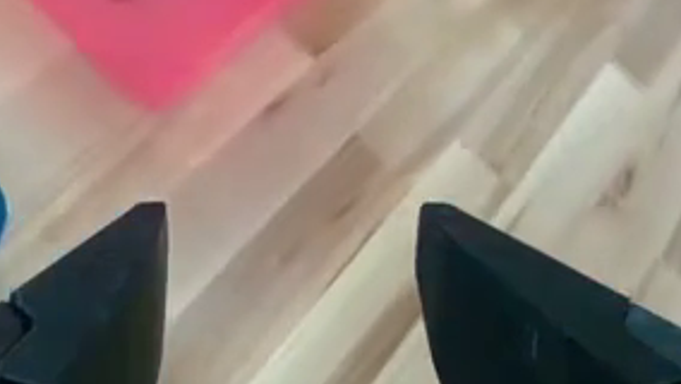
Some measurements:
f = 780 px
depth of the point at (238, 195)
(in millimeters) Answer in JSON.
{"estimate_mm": 393}
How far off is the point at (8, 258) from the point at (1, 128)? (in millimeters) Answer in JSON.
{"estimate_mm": 64}
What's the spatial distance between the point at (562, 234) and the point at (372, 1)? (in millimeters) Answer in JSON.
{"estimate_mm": 177}
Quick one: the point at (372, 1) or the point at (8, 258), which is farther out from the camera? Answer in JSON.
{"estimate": "point at (372, 1)"}
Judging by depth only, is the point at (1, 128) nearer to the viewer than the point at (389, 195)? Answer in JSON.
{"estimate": true}
